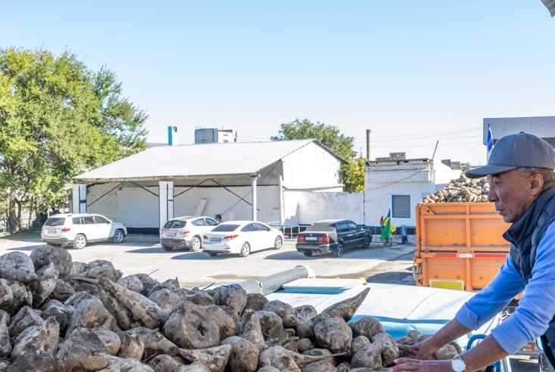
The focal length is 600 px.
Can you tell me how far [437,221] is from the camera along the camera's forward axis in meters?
8.81

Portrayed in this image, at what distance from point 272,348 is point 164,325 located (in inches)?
19.3

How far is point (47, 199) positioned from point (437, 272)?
29.5 m

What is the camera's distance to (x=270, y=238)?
2229 centimetres

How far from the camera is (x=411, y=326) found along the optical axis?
372 cm

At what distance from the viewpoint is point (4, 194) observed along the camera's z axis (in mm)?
33784

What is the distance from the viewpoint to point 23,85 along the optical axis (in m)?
34.5

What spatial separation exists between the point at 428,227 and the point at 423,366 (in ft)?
22.6

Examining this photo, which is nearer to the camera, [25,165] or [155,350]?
[155,350]

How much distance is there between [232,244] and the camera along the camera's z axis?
2025 cm

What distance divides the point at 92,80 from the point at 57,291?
36.5 meters

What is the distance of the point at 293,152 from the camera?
96.2ft

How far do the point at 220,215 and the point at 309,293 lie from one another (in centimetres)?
2461

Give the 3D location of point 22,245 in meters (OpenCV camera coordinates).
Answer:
(-10.89, 2.55, 26.38)

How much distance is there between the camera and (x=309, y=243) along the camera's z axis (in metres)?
20.2

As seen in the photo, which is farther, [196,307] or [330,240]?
[330,240]

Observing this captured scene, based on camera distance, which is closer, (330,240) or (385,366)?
(385,366)

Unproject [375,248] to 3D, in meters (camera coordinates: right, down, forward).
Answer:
(3.70, 2.35, 22.13)

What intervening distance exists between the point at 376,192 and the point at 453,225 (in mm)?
17707

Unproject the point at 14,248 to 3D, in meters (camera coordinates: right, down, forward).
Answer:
(-10.65, 2.55, 25.09)

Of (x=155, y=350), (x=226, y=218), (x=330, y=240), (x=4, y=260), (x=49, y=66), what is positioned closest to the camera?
(x=155, y=350)

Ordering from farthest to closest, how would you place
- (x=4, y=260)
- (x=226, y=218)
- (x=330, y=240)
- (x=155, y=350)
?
(x=226, y=218) → (x=330, y=240) → (x=4, y=260) → (x=155, y=350)

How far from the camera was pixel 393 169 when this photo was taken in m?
25.9
